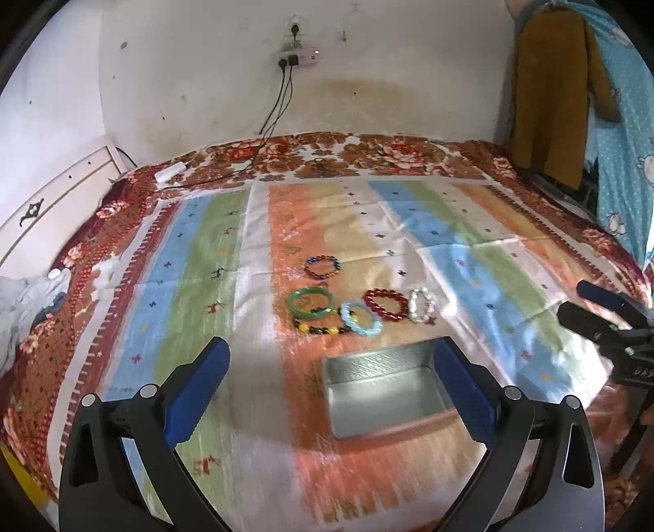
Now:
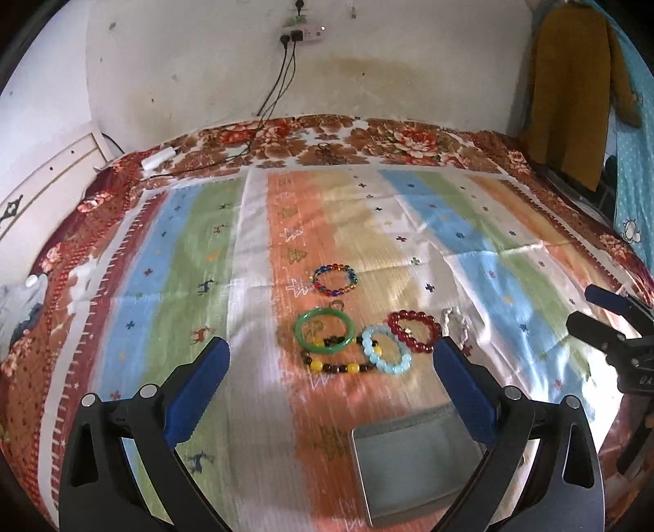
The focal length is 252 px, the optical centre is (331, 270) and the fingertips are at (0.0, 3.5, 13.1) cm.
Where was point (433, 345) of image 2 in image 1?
[401, 316]
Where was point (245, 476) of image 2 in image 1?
[240, 411]
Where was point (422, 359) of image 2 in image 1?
[390, 326]
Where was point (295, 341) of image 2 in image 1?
[288, 311]
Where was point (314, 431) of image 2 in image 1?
[299, 377]
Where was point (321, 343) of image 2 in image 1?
[308, 312]
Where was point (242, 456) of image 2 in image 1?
[239, 394]
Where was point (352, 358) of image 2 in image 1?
[332, 323]
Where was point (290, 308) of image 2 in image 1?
[285, 288]
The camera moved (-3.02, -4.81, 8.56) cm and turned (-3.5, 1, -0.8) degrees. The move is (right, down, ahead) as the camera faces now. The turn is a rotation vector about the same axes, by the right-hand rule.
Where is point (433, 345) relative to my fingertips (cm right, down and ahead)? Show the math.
Match in image 1: (401, 316)
Lens distortion: too large to triangulate
Estimated depth ≈ 29.4 cm
Right of the camera ≈ 13.1 cm
Down from the camera ≈ 9.6 cm
Offset = (right, down, depth) - fingertips = (13.1, 9.6, 29.4) - (0.0, 3.5, 13.1) = (13.1, 6.1, 16.3) cm
Would closing now pinch that exact spot? no
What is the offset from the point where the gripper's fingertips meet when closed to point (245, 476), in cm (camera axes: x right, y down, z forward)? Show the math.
Match in image 1: (240, 411)
Lens distortion: too large to triangulate
Estimated depth ≈ 17.0 cm
Right of the camera ≈ -8.3 cm
Down from the camera ≈ 19.8 cm
Offset = (right, down, depth) - fingertips = (-8.3, 19.8, 17.0) - (0.0, 3.5, 13.1) = (-8.3, 16.3, 3.9) cm
Would closing now pinch that exact spot? no
